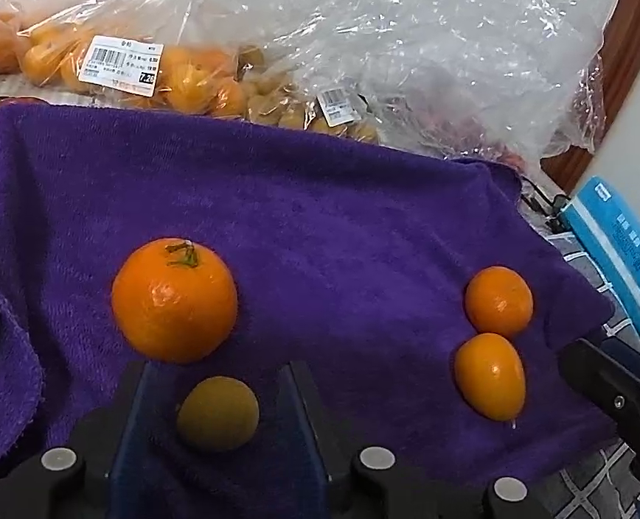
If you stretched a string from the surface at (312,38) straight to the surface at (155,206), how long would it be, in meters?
Measured point to point, the surface at (312,38) and the surface at (155,206) are 0.197 meters apart.
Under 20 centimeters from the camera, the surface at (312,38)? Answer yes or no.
No
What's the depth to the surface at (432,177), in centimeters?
The surface at (432,177) has a depth from the camera of 31.2 centimeters.
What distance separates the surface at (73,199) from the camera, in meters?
The surface at (73,199) has a depth from the camera of 0.182 meters.
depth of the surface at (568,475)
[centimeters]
The surface at (568,475) has a depth from the camera of 19.8 centimeters.
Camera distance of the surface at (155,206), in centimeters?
The surface at (155,206) is at a depth of 20.6 centimeters.
